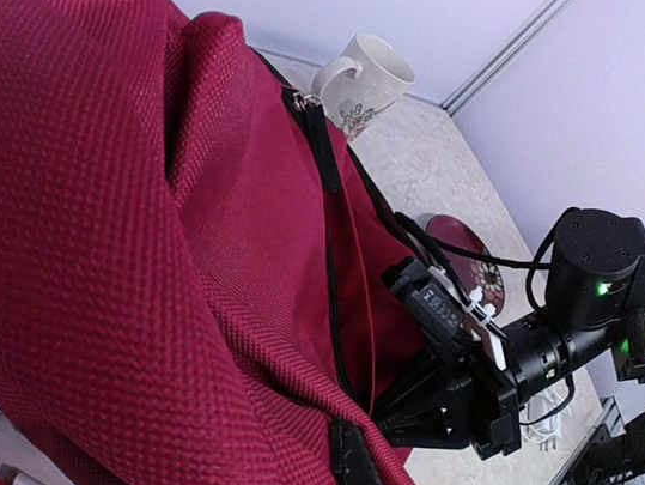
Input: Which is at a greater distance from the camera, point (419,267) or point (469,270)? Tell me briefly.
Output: It would be point (469,270).
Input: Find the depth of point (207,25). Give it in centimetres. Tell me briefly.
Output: About 9.5 cm.
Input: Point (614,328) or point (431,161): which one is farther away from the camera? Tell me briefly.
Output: I'd go with point (431,161).
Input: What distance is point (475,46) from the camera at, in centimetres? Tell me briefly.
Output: The depth is 77.1 cm.
